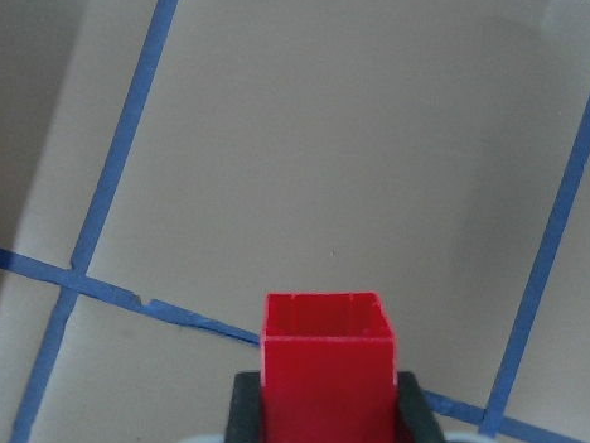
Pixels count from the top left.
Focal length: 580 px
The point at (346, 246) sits 12.3 in from the camera.
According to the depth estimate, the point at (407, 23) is 12.0 in from the camera.
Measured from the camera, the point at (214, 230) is 12.1 in away.
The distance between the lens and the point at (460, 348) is 12.5 in.
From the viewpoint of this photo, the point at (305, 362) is 5.6 in away.
